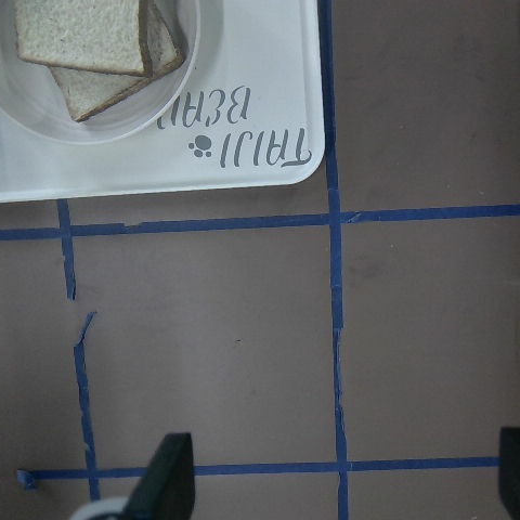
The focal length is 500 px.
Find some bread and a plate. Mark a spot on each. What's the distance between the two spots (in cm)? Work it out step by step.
Bread: at (85, 35), depth ≈ 39.6 cm
Plate: at (23, 87), depth ≈ 43.9 cm
Difference in the image plane ≈ 7.8 cm
Depth difference = 43.9 - 39.6 = 4.3 cm
Straight-line distance = √(difference in the image plane² + depth difference²) = √(7.8² + 4.3²) = 8.9 cm
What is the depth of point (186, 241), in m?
0.45
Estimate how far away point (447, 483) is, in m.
0.48
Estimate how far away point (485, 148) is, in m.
0.44
